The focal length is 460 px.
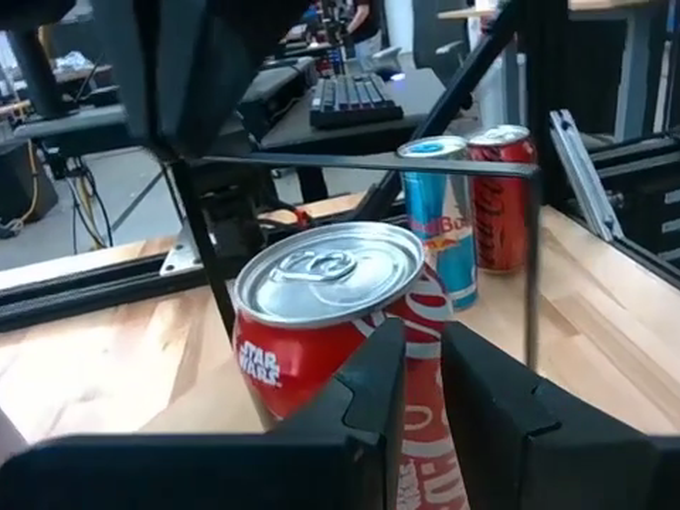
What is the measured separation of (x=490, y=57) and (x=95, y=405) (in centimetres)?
46.9

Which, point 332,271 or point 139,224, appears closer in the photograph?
point 332,271

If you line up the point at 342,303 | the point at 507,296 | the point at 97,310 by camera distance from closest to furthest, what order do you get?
the point at 342,303 → the point at 507,296 → the point at 97,310

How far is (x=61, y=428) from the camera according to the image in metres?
0.35

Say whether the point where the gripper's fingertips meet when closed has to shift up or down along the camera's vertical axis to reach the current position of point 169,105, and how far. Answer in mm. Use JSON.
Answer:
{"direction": "up", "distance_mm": 50}

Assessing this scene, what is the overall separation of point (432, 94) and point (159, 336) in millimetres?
701

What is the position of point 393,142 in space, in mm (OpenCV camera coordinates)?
(92, -192, 780)

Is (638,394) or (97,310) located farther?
(97,310)

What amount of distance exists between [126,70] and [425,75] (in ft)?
3.75

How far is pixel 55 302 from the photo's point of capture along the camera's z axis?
0.50 m

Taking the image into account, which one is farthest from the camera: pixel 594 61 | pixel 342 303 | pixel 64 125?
pixel 594 61

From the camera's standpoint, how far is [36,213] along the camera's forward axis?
3.81 meters

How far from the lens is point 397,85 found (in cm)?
104.7

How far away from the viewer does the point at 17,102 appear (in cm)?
439.9

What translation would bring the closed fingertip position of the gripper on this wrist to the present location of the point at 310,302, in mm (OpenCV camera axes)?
(-28, -7, 17)

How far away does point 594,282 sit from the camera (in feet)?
1.22

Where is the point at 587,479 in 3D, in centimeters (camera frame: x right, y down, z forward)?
(2.5, 2.2, 4.3)

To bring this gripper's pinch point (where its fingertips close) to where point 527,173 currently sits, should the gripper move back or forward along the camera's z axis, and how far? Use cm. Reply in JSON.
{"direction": "forward", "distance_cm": 3.0}

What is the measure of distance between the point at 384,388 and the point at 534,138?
49.3 centimetres

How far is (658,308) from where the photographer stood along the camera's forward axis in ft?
1.08

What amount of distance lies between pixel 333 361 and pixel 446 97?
0.41 meters

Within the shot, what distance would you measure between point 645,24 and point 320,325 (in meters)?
2.38

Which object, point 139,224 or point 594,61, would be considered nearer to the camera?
point 594,61

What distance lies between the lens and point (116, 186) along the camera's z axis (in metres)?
3.97

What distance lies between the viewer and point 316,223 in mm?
547

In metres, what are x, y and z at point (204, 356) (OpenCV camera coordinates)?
(-0.113, 0.085, 0.396)

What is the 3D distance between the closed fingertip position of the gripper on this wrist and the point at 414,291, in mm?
21
